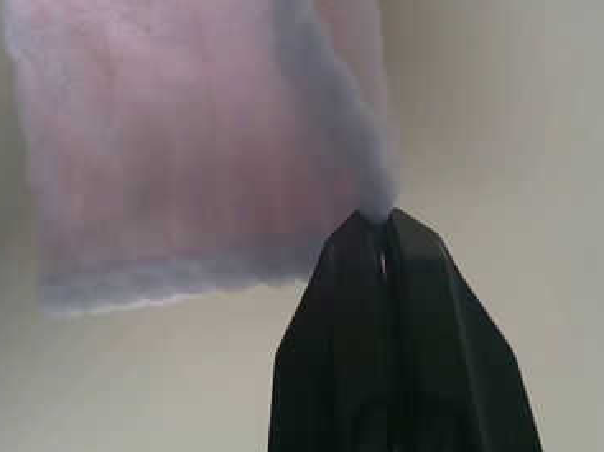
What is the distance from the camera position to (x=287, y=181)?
0.145m

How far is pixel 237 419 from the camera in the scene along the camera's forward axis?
0.660 feet

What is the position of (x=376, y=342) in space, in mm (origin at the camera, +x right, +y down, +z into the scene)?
(10, 16, 89)

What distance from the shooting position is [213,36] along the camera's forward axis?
145 millimetres

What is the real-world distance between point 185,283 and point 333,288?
0.193 feet

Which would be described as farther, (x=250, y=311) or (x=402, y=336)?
(x=250, y=311)

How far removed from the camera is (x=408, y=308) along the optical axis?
0.093 metres

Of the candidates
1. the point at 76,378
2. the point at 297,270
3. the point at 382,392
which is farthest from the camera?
the point at 76,378

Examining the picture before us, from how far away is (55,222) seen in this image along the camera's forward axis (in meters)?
0.147

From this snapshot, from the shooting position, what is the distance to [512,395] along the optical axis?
0.269 ft

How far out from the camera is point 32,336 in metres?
0.187

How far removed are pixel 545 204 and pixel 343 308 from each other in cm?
13.8

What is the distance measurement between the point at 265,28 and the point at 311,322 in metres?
0.076

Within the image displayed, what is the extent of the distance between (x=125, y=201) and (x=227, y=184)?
2.3 centimetres

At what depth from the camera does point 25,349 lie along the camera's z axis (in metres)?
0.187

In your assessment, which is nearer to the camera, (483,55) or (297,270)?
(297,270)

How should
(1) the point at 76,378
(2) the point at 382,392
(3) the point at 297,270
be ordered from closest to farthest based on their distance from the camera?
(2) the point at 382,392
(3) the point at 297,270
(1) the point at 76,378

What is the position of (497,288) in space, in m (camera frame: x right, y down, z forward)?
(0.065, 0.021, 0.214)

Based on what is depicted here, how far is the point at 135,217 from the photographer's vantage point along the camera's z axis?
0.485 ft

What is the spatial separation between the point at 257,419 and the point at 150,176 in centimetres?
9.2

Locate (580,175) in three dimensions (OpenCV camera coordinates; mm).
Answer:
(92, -17, 210)

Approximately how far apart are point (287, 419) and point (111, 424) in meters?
0.130

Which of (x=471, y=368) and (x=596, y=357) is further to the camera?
(x=596, y=357)
